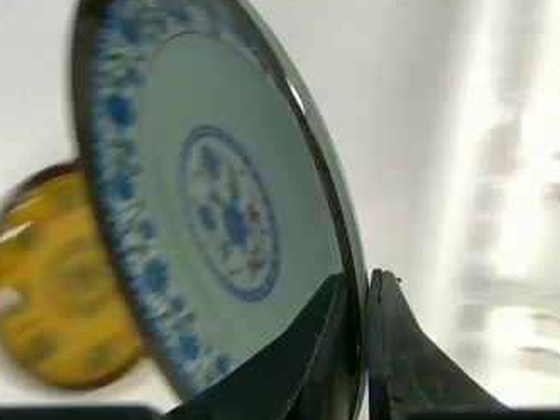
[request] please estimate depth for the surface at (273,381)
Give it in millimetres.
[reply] 87
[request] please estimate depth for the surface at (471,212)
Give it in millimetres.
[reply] 398
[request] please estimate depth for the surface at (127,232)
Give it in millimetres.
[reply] 226
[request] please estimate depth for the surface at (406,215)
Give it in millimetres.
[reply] 413
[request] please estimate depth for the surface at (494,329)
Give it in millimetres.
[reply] 382
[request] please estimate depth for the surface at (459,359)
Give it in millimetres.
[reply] 388
